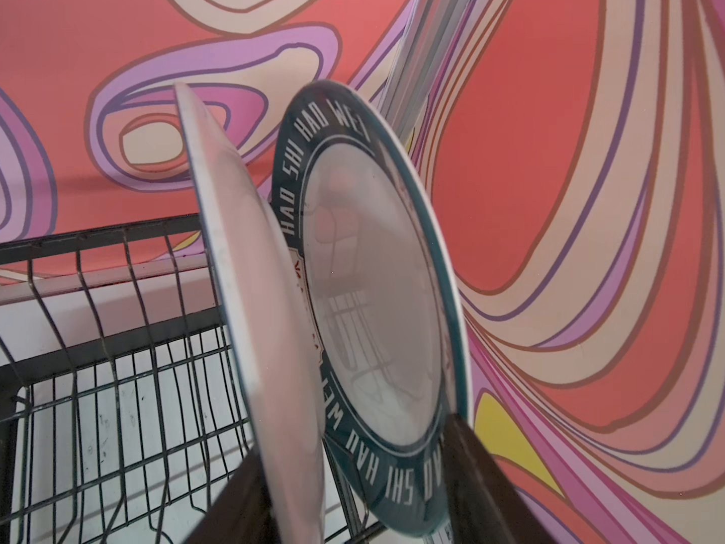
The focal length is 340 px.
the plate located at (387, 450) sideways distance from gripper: 0.7 centimetres right
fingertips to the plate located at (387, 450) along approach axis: 4.7 centimetres
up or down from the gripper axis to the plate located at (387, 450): down
